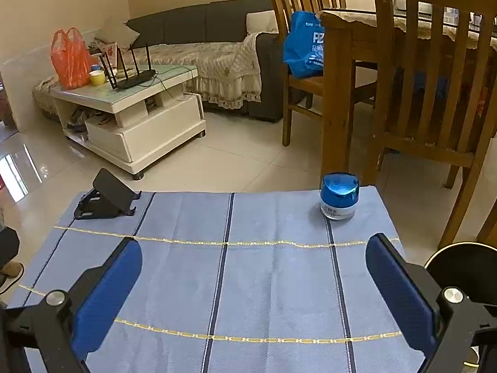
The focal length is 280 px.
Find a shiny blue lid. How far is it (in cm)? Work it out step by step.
Pixel: (339, 196)
Edges: (340, 172), (340, 208)
Size in pixels = 208 - 172 = 36 px
True size ≈ 5.7 cm
Distance = focal length · true size / size in pixels = 280 · 5.7 / 36 = 44.3 cm
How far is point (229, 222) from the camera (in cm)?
44.4
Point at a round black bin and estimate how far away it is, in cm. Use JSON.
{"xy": [479, 275], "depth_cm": 36.0}
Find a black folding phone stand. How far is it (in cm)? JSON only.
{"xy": [107, 200], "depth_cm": 50.1}
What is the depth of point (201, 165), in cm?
144.8
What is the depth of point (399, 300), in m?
0.076
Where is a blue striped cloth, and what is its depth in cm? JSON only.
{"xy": [240, 297], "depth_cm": 32.4}
